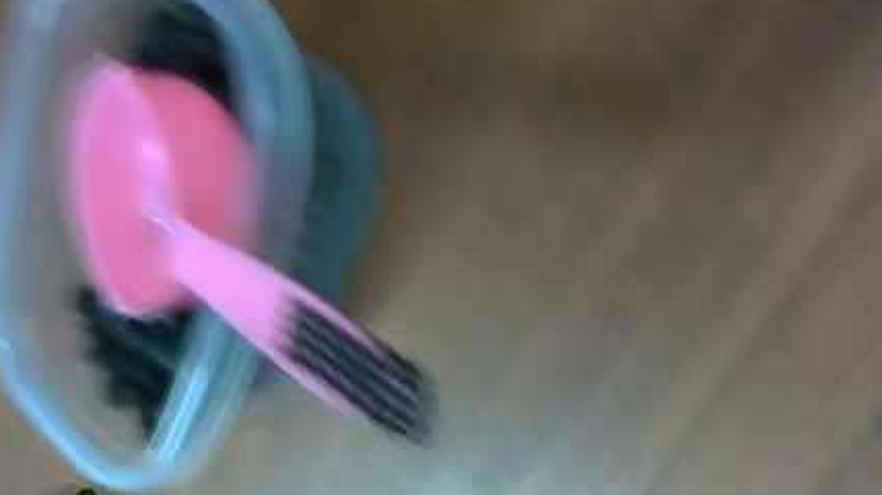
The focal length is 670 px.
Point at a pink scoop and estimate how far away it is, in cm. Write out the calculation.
Pixel: (155, 139)
Endpoints: (160, 75), (160, 312)
Size in the image = 312 - 75 = 237 px
Actual size ~ 7.0 cm
Depth = focal length * actual size / size in the image = 670 * 7.0 / 237 = 19.8 cm
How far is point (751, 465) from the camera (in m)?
0.18
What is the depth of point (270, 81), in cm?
16.2
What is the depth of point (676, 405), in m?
0.19
